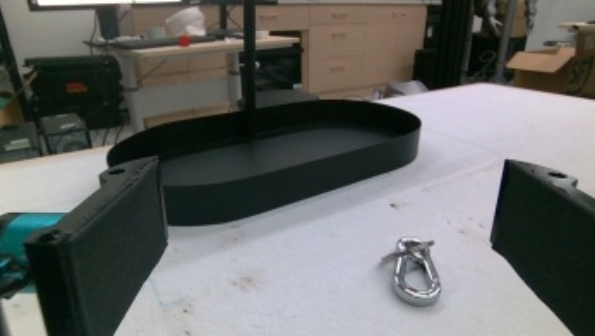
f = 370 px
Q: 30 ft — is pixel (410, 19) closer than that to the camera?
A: Yes.
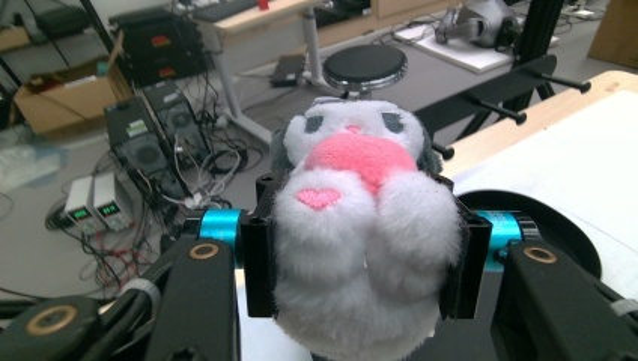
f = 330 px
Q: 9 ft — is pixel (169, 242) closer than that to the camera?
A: Yes.
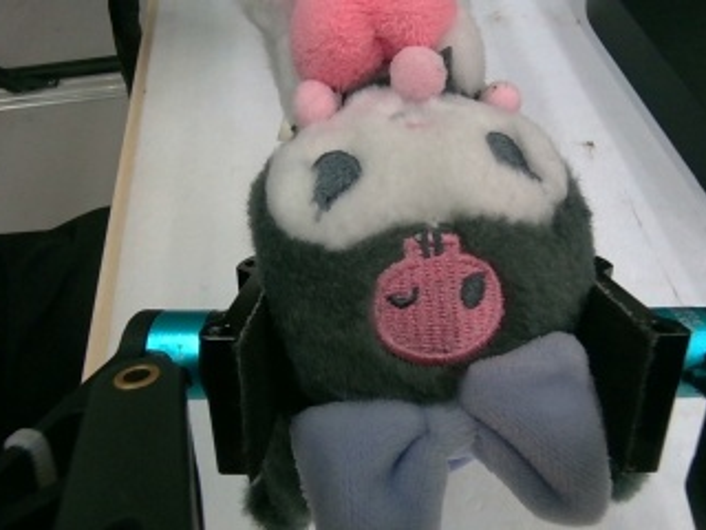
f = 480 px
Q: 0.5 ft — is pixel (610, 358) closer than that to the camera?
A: Yes.
